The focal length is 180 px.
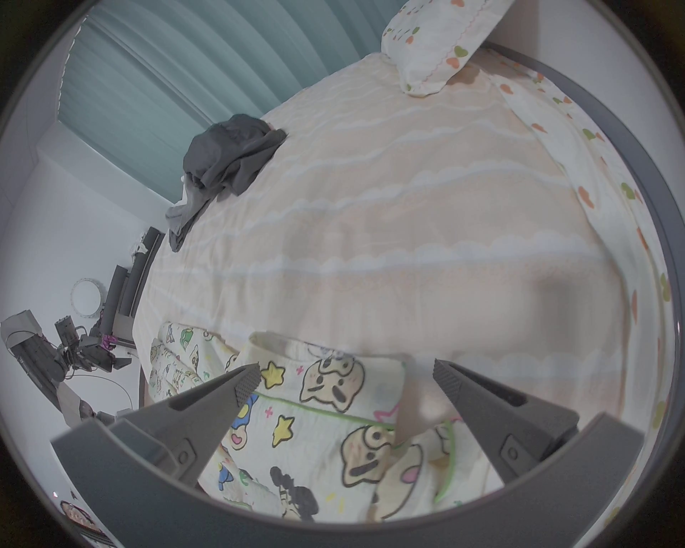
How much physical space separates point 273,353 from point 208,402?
10.7 centimetres

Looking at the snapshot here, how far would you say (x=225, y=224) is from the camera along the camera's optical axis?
1.047 ft

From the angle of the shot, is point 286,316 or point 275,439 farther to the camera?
point 286,316

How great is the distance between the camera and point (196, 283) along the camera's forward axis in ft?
0.978

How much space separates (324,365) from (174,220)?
730 mm

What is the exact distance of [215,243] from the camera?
0.317m

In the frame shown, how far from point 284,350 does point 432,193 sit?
0.610 ft

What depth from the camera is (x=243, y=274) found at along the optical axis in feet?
0.708

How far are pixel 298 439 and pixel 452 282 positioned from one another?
0.141 m

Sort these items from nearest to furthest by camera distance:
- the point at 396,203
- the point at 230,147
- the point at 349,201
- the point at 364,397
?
the point at 364,397 → the point at 396,203 → the point at 349,201 → the point at 230,147

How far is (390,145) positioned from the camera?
0.618 feet

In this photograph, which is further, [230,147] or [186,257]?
[186,257]

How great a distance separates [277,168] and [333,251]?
0.839ft

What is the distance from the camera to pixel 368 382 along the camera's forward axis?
9.4 cm

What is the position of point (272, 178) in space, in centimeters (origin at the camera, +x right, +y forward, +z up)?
(-12.9, 30.3, 17.5)

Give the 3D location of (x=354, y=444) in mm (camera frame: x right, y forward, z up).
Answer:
(7, 80, -94)

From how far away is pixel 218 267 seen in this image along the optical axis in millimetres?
264

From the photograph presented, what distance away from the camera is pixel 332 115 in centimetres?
30.1

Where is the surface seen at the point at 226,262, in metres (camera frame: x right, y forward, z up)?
(-0.179, 0.256, 0.019)

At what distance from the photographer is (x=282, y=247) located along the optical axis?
19.8 centimetres

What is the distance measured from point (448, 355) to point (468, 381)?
41 mm

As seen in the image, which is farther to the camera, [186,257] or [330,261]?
[186,257]

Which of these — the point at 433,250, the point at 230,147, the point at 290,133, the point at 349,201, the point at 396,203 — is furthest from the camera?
the point at 290,133
